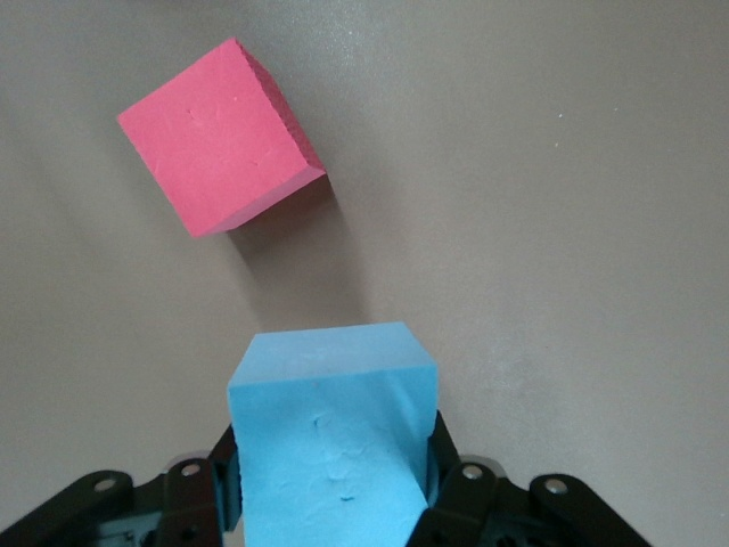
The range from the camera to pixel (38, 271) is 26.3 cm.
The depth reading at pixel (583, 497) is 10.3 cm.
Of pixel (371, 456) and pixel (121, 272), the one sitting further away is pixel (121, 272).
